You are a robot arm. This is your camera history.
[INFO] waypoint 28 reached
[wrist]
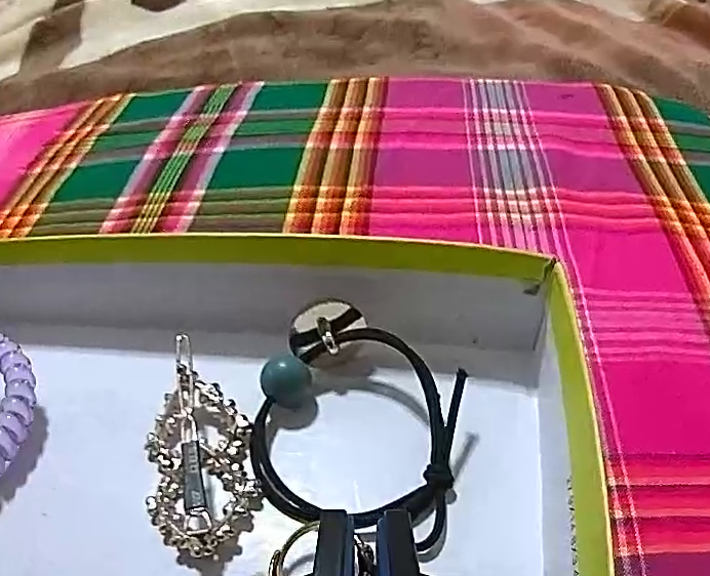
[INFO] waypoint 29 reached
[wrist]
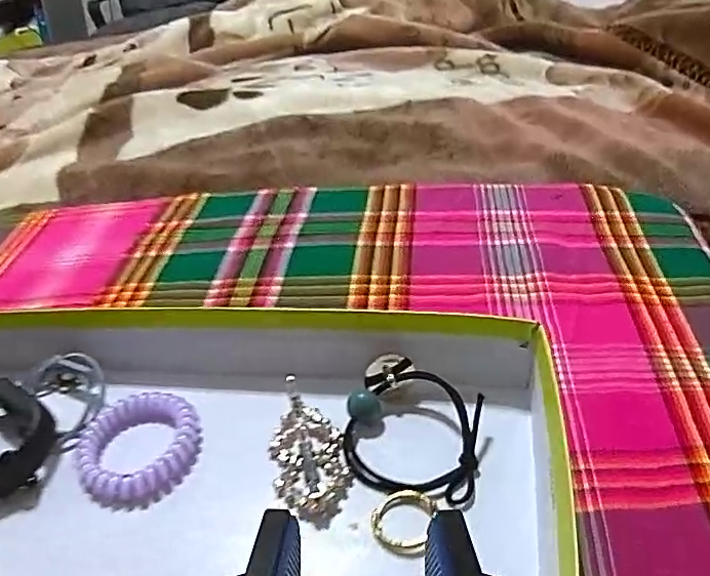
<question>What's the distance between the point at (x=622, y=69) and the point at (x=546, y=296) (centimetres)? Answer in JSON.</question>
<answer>{"result_cm": 70.6}</answer>
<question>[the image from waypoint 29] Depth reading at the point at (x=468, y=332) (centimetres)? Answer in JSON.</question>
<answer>{"result_cm": 24.4}</answer>
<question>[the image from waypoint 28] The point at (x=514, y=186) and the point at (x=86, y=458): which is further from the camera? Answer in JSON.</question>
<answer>{"result": "point at (x=514, y=186)"}</answer>
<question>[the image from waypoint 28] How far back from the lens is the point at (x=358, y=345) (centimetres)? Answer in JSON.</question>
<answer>{"result_cm": 17.1}</answer>
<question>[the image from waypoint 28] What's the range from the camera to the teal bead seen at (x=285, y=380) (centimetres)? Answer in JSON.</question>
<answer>{"result_cm": 15.6}</answer>
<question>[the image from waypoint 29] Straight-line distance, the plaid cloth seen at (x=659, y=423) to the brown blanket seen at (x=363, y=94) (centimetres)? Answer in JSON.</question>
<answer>{"result_cm": 62.0}</answer>
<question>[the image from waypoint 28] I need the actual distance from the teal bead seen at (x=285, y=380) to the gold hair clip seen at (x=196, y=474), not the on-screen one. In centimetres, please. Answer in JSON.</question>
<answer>{"result_cm": 3.2}</answer>
